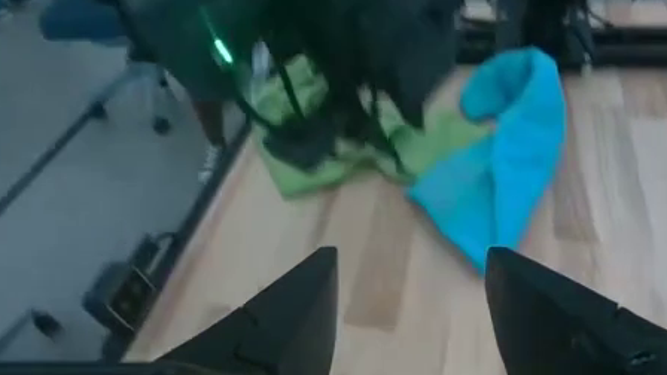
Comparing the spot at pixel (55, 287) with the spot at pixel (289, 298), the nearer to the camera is the spot at pixel (289, 298).
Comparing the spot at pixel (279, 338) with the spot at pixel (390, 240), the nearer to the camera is the spot at pixel (279, 338).
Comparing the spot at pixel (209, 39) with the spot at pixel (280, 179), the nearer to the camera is the spot at pixel (209, 39).
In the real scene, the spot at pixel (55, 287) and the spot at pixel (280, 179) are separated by 1.408 metres, point to point.
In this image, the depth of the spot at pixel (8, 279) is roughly 1.696 metres.
